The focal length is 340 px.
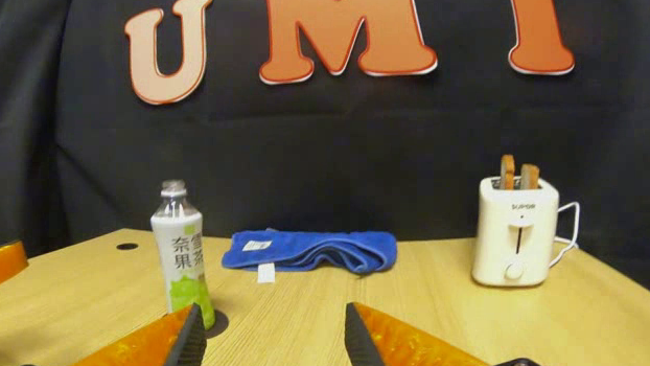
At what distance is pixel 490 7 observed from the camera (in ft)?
1.560

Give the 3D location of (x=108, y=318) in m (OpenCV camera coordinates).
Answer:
(-0.292, 0.226, 0.357)

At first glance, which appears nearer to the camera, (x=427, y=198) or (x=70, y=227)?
(x=427, y=198)

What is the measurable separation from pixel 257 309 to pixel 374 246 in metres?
0.234

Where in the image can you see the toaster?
(517, 232)

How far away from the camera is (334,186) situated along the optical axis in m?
0.660

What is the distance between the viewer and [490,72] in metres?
0.516

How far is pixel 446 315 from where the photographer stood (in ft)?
1.259

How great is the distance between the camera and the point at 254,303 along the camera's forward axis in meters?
0.451

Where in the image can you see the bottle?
(183, 253)

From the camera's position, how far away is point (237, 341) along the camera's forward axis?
13.65 inches

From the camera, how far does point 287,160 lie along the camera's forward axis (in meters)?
0.668

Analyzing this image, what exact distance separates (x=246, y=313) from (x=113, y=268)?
12.78 inches

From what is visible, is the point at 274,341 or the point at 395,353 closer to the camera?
the point at 395,353

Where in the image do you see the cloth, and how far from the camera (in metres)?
(310, 250), 0.572 metres

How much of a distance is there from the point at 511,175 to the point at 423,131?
0.192m

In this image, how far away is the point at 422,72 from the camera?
0.553 meters

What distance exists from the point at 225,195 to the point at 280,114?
0.792 feet

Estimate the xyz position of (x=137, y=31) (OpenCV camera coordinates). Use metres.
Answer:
(-0.469, -0.440, 0.667)

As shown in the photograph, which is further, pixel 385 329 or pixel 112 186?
pixel 112 186
